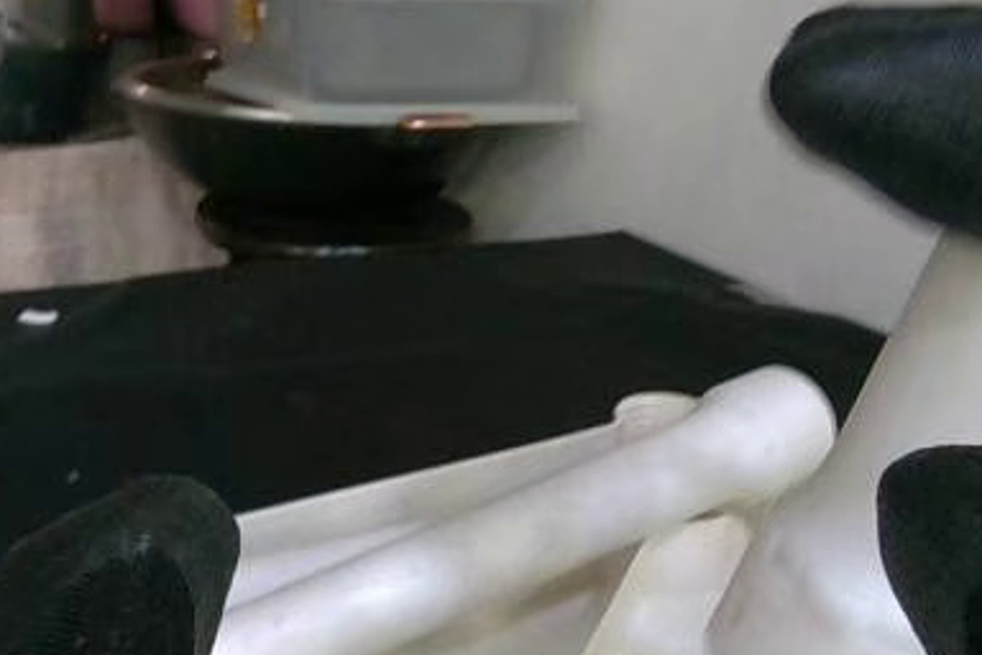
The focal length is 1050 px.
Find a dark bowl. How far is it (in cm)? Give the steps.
Pixel: (249, 154)
Edges: (128, 110), (442, 182)
Span in pixels = sqrt((442 - 128)^2 + (182 - 110)^2) = 322 px
Real span: about 25.6 cm
Distance from the camera = focal length * real span / span in pixels = 1050 * 25.6 / 322 = 83.5 cm
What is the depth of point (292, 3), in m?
0.782
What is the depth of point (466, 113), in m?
0.808
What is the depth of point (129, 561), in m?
0.079
